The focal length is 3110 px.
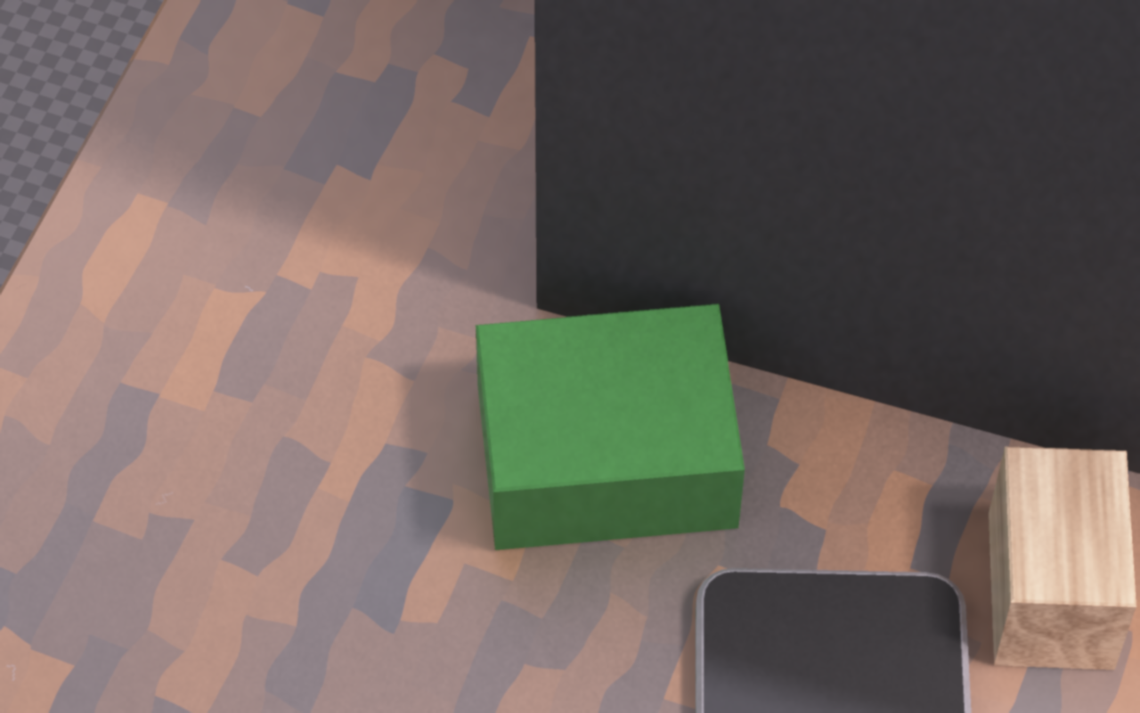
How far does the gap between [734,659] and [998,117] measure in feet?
0.571

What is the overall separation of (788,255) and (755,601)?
9.7 cm

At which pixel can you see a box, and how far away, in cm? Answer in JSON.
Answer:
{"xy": [608, 427], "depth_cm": 87.1}

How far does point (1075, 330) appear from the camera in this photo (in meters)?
0.855

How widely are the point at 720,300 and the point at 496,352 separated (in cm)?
6.8

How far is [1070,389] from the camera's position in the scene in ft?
2.884

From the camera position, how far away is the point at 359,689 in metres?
0.866

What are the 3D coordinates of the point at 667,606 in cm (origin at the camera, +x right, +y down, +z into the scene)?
(2.8, 7.1, 88.0)

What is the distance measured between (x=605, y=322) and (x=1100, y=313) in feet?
0.463

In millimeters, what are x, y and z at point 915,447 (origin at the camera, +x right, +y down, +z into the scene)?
(101, 27, 908)

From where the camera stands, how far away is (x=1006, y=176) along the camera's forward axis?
2.649 ft

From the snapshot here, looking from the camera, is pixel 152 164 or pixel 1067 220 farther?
pixel 152 164

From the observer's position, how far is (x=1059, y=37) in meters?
0.756

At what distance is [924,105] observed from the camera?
0.794m

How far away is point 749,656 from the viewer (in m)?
0.863

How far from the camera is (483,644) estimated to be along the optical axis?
34.38 inches

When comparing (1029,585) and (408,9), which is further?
(408,9)
